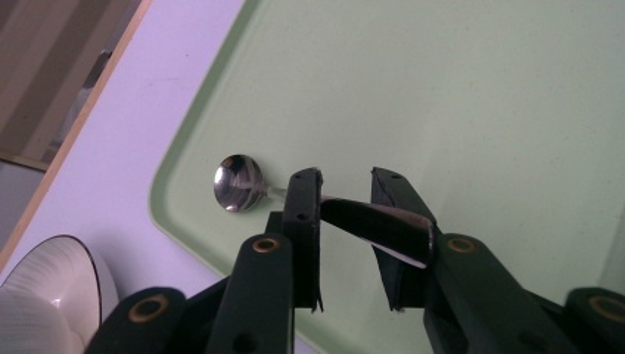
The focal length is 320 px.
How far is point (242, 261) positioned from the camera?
6.8 centimetres

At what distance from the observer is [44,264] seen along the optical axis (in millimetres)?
261

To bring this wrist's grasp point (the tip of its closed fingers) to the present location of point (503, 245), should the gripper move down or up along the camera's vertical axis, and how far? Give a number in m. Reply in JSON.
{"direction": "down", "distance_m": 0.020}

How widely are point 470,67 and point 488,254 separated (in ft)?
0.392

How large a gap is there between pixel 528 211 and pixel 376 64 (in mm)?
110

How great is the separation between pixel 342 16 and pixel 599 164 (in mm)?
163

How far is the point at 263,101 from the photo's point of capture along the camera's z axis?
0.223 metres

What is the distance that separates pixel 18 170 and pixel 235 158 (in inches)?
50.66

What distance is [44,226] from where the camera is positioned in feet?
1.081

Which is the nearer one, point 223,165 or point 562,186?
point 562,186

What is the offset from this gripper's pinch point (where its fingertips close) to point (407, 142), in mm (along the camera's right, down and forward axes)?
(38, -25, 48)

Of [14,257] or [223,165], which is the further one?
[14,257]

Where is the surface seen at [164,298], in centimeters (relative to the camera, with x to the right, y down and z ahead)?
(-2.8, 2.3, 6.0)

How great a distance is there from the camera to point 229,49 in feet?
0.838

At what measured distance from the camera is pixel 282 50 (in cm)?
23.0

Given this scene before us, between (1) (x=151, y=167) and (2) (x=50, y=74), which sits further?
(2) (x=50, y=74)

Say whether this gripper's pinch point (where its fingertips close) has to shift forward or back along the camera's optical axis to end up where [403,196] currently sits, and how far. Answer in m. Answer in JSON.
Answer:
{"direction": "back", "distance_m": 0.023}

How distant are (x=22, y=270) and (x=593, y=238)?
0.373 meters

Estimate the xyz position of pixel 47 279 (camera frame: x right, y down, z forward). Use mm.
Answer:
(-219, 85, 262)

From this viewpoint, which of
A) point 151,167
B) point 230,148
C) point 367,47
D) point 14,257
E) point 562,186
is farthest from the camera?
point 14,257

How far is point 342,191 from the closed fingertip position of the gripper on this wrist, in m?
0.057

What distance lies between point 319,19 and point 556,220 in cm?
18.4

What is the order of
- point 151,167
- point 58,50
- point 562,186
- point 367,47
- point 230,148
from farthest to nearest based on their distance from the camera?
point 58,50
point 151,167
point 230,148
point 367,47
point 562,186

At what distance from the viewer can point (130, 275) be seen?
23.8 cm

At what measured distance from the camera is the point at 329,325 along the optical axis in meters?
0.151

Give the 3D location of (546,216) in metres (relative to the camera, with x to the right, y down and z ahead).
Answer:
(0.091, 0.015, 0.123)

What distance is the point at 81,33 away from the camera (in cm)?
116.5
